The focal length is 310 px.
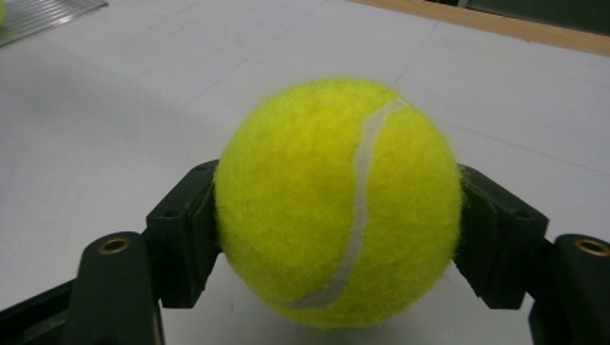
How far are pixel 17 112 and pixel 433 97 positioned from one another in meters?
0.294

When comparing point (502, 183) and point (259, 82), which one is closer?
point (502, 183)

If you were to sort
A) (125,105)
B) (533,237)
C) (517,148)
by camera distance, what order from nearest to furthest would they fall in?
(533,237) → (517,148) → (125,105)

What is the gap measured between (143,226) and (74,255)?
0.106 ft

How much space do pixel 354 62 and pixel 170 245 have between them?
0.229 metres

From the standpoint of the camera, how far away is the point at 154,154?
0.626 feet

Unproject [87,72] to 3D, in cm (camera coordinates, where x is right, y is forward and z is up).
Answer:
(-17.5, 24.9, 8.0)

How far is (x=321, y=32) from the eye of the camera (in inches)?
11.46

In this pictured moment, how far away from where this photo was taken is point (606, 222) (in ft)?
0.522

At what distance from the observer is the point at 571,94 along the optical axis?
0.227 m

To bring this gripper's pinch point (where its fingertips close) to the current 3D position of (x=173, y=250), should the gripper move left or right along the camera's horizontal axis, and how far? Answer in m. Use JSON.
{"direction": "left", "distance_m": 0.036}

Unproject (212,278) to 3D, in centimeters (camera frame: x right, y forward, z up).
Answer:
(-4.2, 14.1, -4.8)

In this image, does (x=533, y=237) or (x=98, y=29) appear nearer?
(x=533, y=237)

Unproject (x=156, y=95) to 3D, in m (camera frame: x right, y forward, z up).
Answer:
(-0.109, 0.229, 0.056)

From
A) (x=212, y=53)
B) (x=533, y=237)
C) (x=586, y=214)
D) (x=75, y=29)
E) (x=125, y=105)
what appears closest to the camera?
(x=533, y=237)

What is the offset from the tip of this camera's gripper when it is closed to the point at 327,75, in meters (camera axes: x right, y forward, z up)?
(0.009, 0.132, 0.082)

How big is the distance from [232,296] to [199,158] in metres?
0.088

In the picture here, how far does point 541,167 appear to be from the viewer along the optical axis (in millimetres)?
183

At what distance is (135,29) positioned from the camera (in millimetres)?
297

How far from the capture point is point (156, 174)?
180 mm

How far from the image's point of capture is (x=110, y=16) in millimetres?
316

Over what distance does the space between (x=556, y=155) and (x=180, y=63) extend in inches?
10.86

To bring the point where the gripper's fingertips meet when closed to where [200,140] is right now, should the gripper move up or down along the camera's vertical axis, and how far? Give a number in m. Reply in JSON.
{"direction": "up", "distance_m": 0.027}

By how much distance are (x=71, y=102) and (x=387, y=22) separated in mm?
279

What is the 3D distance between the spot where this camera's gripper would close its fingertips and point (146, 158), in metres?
0.130

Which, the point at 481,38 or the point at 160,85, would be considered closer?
the point at 160,85

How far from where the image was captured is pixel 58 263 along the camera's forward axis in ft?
0.477
